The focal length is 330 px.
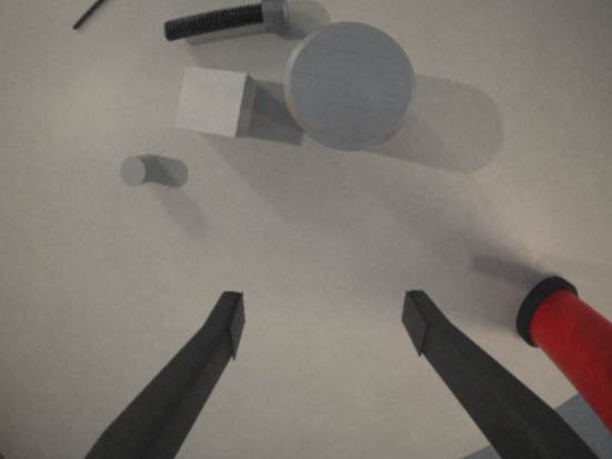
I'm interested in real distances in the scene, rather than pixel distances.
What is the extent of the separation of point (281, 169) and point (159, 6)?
0.20 m

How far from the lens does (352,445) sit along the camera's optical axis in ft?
1.27

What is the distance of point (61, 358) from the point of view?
361 mm

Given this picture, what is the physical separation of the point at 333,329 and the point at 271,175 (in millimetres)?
168

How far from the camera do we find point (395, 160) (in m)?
0.28

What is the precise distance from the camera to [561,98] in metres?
0.26

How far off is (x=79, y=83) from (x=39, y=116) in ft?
0.23

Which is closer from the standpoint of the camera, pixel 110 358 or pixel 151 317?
pixel 151 317

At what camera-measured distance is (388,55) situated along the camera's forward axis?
158mm

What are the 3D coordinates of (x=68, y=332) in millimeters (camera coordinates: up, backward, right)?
(-140, -346, -314)

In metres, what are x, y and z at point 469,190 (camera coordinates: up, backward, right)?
(0.036, -0.288, 0.156)

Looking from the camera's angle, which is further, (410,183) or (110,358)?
(110,358)

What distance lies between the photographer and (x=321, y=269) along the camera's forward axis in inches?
12.27

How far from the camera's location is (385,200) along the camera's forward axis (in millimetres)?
292

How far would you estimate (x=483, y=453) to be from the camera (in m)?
1.63

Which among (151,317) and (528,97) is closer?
(528,97)

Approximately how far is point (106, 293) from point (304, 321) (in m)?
0.23
